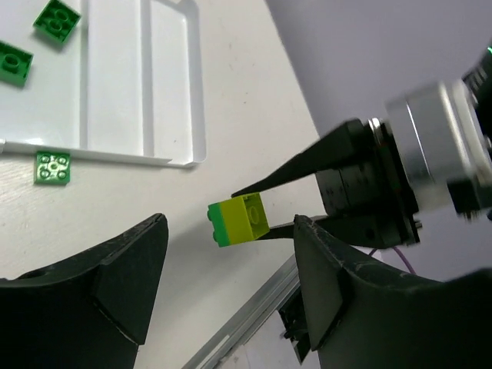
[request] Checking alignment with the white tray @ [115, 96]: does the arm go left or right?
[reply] For the white tray @ [115, 96], it's left.
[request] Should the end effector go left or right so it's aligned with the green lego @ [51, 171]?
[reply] Left!
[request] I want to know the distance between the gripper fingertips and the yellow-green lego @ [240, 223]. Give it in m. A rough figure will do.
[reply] Around 0.06 metres to the yellow-green lego @ [240, 223].
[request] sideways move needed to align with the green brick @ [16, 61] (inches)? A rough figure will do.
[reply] 9 inches left, more or less.
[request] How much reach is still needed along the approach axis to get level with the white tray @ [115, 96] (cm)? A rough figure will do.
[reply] I'd say 26 centimetres.
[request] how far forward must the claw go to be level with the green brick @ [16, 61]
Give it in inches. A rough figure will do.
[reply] That'd be 8 inches.
